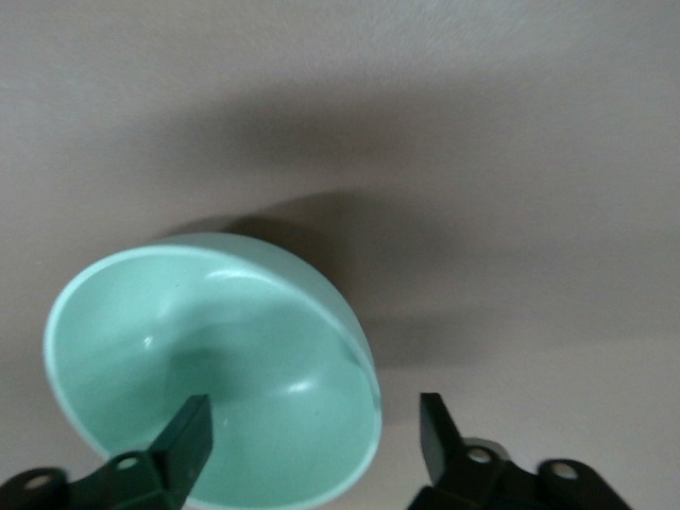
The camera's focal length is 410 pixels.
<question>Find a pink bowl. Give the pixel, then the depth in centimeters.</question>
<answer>I can't see the pink bowl here.</answer>
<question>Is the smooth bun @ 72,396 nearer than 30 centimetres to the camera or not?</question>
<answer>I can't spot any smooth bun.</answer>
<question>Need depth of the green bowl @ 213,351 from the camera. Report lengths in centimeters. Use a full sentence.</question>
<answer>From the viewpoint of this photo, the green bowl @ 213,351 is 21.0 centimetres away.</answer>
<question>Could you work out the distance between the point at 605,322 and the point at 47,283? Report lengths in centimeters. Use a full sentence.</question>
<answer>The distance of the point at 605,322 from the point at 47,283 is about 27.7 centimetres.</answer>
